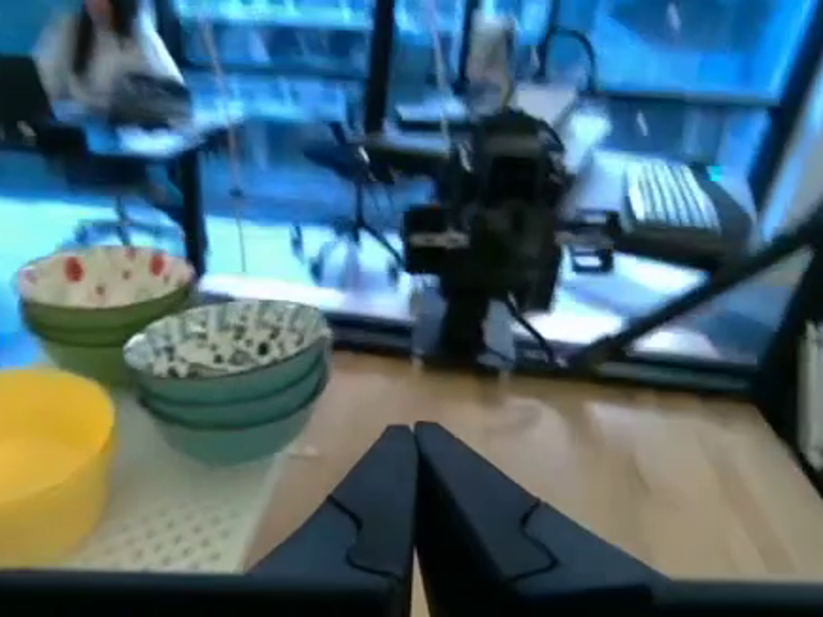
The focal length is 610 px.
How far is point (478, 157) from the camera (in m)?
0.56
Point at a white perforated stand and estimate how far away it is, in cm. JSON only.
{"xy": [185, 506], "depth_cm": 35.3}
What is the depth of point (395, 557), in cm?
6.1
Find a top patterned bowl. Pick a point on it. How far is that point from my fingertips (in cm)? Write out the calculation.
Where the fingertips would meet: pixel (396, 452), depth ≈ 11.0 cm
Top patterned bowl: pixel (110, 285), depth ≈ 45.6 cm
Forward = object depth - fingertip depth = 45.6 - 11.0 = 34.6 cm
Right of the fingertips ≈ -18.2 cm
Down from the fingertips ≈ -6.4 cm
Distance = √(forward² + right² + down²) = √(34.6² + (-18.2)² + (-6.4)²) = 39.6 cm
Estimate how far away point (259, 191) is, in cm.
320.0
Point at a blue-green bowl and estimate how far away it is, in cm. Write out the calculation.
Pixel: (261, 408)
Opposite edges: (162, 415), (318, 386)
Apparent size = √((318 - 162)² + (415 - 386)²) = 159 px
Actual size ≈ 8.9 cm
Depth = focal length · actual size / apparent size = 610 · 8.9 / 159 = 34.1 cm
